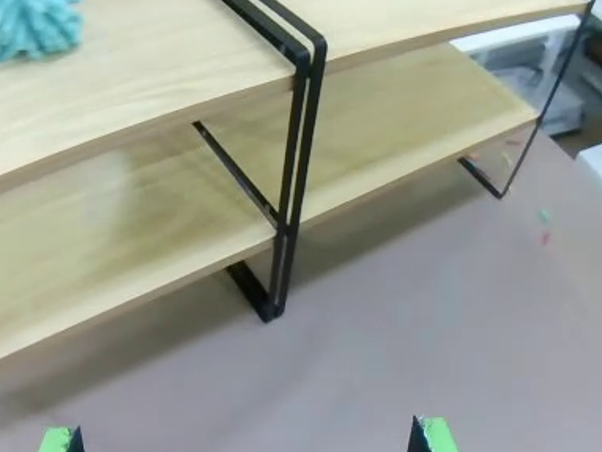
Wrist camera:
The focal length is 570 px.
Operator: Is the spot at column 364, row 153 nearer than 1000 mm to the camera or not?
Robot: yep
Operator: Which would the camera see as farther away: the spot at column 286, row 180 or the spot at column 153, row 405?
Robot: spot at column 153, row 405
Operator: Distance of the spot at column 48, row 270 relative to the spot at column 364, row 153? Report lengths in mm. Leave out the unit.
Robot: 345
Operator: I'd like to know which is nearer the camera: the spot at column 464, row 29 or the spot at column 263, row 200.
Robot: spot at column 464, row 29
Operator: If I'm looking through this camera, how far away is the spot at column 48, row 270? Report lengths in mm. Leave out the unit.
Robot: 478
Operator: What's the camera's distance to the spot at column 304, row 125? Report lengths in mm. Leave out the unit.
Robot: 429
